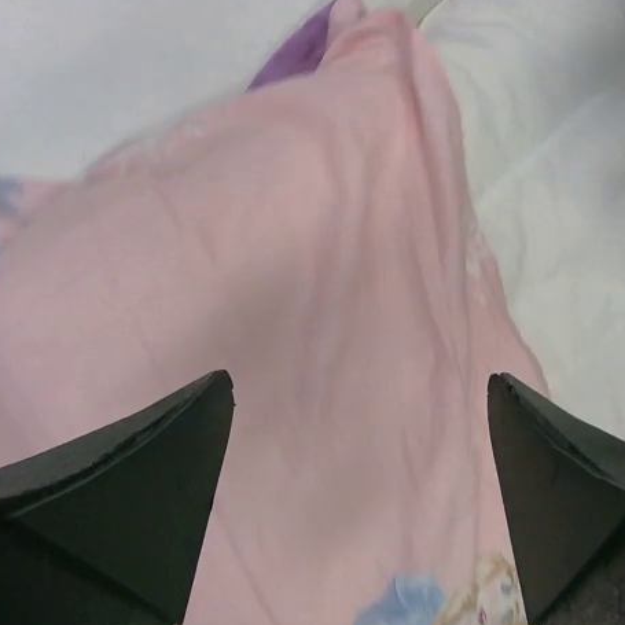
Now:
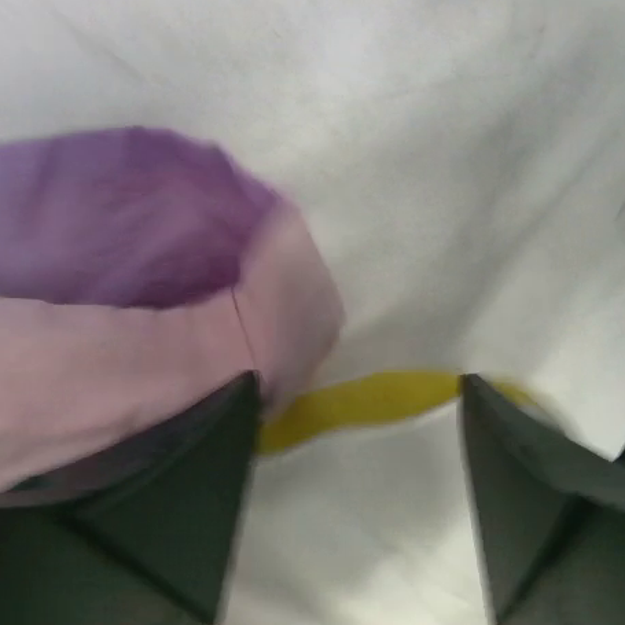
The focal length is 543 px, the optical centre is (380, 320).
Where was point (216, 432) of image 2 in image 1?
on the gripper
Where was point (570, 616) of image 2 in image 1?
on the gripper
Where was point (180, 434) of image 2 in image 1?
on the gripper
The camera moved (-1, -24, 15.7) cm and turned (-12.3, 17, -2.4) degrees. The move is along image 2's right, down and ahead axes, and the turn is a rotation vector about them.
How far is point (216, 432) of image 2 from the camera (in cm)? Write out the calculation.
Match in image 1: it moves with the camera, so can't triangulate
Estimated depth ≈ 10.6 cm
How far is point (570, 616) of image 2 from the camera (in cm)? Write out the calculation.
Match in image 1: it moves with the camera, so can't triangulate
Estimated depth ≈ 6.6 cm
